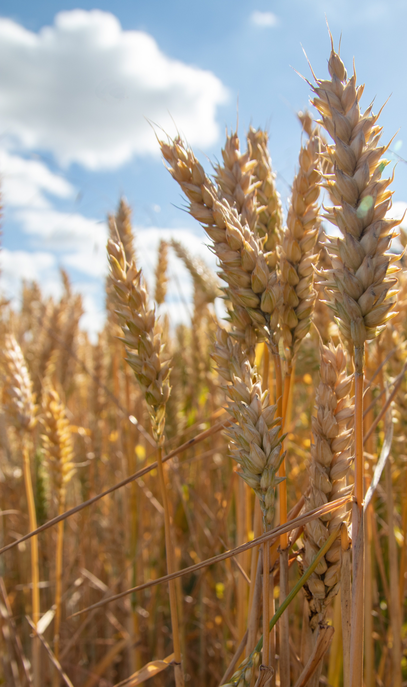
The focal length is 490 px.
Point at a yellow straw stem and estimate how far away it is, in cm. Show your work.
Position in the image: (58, 584)
Endpoints: (55, 683), (62, 503)
Size in pixels = √((62 - 55)² + (683 - 503)²) = 180 px
Physical size ≈ 11.0 cm
Distance = focal length · physical size / size in pixels = 490 · 11.0 / 180 = 29.9 cm
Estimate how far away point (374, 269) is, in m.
0.151
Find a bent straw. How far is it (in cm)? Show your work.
Position in the image: (231, 552)
Endpoints: (68, 616), (351, 499)
Size in pixels = √((351 - 68)² + (616 - 499)²) = 306 px
Physical size ≈ 9.8 cm
Distance = focal length · physical size / size in pixels = 490 · 9.8 / 306 = 15.7 cm
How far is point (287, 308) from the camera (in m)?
0.184
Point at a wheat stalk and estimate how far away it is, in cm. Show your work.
Position in the image: (355, 262)
Endpoints: (331, 36), (360, 681)
Size in pixels = √((360 - 331)² + (681 - 36)²) = 646 px
Physical size ≈ 20.2 cm
Distance = focal length · physical size / size in pixels = 490 · 20.2 / 646 = 15.3 cm
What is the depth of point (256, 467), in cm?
15.5
